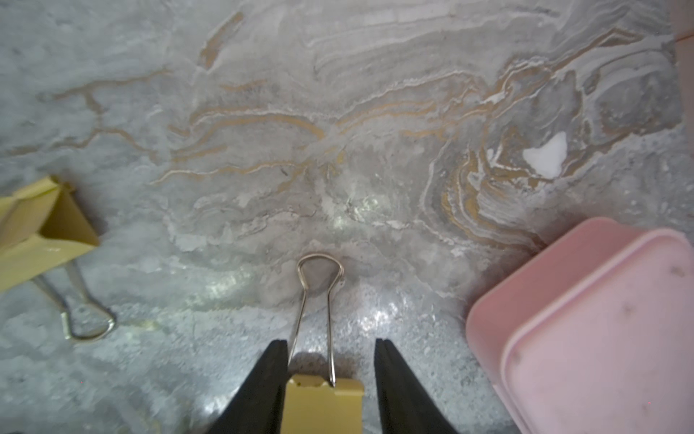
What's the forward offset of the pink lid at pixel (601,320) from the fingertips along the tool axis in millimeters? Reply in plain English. Ignoring sideways offset, the pink lid at pixel (601,320) is ahead of the fingertips along the approach axis by 6 millimeters.
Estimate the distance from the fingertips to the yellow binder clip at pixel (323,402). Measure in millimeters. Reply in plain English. The straight-line distance between the gripper tips and the yellow binder clip at pixel (323,402) is 32 millimeters.
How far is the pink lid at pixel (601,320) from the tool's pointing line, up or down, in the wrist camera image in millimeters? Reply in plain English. Viewed through the wrist-mounted camera, the pink lid at pixel (601,320) is displaced vertically from the gripper's boresight by 11 millimeters up.
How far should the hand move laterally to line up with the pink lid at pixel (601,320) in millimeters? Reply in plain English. The lateral shift required before the jaws line up with the pink lid at pixel (601,320) is 105 millimeters to the right.
